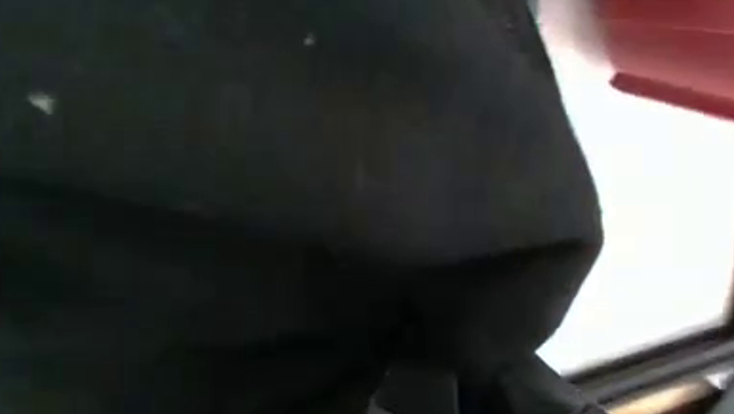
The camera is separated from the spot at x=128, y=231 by 130 millimeters.
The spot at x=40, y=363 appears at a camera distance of 131 millimeters.
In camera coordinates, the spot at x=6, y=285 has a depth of 127 millimeters.
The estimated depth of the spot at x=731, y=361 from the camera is 304 millimeters.
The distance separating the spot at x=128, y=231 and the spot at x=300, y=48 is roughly 53 millimeters.
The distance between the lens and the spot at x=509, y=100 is 143 millimeters.
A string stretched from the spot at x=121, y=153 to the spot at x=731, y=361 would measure 309 millimeters.
